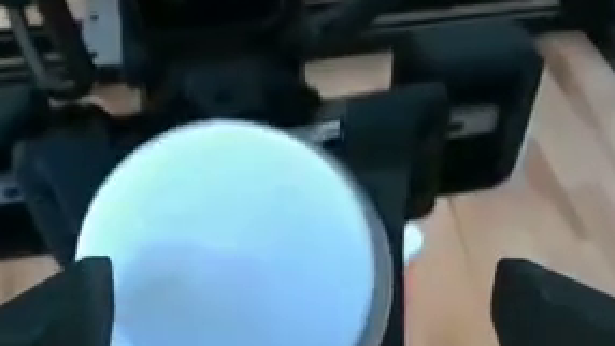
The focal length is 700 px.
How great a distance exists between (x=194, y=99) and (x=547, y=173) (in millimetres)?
385

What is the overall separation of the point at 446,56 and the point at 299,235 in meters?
0.099

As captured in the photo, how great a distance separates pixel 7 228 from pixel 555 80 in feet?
1.633

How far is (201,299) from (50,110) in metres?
0.106

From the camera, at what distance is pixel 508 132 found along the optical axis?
0.226m

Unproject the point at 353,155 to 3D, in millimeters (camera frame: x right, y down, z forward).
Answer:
(12, -5, 196)

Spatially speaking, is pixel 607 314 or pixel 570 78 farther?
pixel 570 78

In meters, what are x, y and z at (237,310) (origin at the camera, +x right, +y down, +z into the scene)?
(-0.013, 0.025, 0.126)

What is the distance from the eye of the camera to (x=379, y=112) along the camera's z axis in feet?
0.645

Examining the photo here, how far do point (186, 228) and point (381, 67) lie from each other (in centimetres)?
50.0

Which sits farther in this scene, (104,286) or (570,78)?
(570,78)

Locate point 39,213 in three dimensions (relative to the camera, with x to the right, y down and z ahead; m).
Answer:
(-0.075, 0.011, 0.189)

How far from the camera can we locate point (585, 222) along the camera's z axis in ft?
1.643

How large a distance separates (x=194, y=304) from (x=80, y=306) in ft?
0.132

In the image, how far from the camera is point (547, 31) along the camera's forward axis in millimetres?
647

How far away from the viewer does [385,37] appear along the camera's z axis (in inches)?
24.25

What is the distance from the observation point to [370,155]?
19.5 centimetres

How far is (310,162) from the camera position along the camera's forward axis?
0.407 feet

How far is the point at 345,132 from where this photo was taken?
0.655ft

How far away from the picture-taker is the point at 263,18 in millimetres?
206
